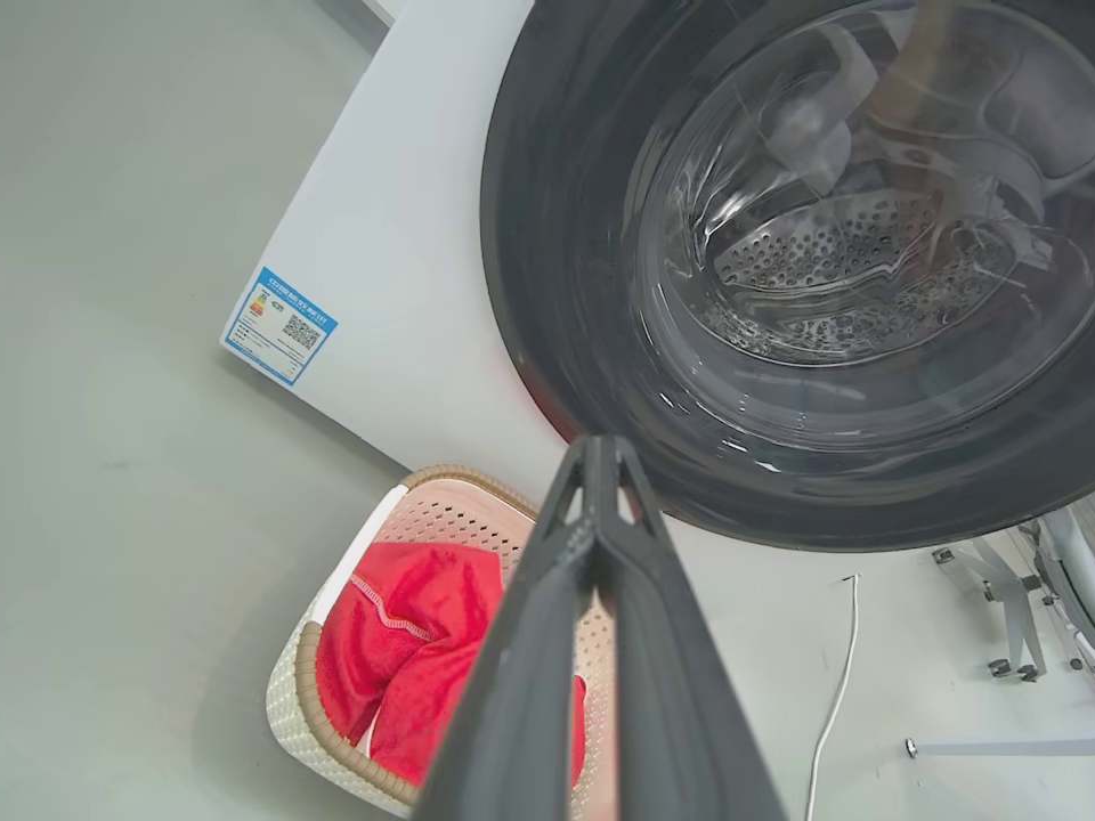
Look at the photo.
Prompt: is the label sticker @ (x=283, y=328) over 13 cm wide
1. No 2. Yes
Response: 1

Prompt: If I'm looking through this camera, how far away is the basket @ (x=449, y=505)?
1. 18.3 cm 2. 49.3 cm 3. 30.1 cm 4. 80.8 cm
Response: 2

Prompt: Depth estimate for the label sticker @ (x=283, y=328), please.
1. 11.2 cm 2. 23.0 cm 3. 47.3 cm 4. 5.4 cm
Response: 3

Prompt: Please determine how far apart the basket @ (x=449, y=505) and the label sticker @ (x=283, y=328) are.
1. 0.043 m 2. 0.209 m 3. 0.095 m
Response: 2

